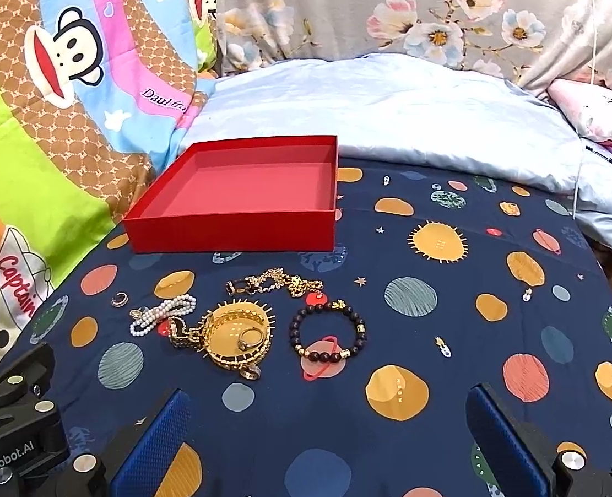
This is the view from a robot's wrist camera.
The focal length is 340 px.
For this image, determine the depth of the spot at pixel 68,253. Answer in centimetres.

37.6 centimetres, roughly.

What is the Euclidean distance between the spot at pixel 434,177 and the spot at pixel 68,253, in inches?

roughly 21.4 inches

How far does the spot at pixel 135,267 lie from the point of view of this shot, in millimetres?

The depth is 357 millimetres.

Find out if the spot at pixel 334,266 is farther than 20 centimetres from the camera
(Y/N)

Y

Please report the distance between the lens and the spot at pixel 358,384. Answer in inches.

Estimated at 9.3 inches.

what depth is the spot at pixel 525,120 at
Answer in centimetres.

Roughly 78.8 centimetres from the viewpoint.

